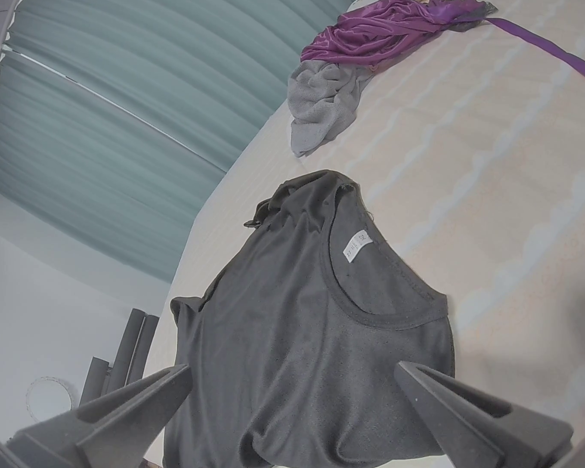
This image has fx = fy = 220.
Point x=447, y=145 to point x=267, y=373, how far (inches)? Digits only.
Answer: 11.3
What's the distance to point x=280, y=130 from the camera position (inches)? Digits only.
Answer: 30.5
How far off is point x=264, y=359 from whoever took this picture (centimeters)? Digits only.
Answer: 21.2
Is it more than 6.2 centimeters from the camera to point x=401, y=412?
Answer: yes
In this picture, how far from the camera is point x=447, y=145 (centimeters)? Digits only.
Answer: 18.4
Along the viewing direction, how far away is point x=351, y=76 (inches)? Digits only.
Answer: 15.7
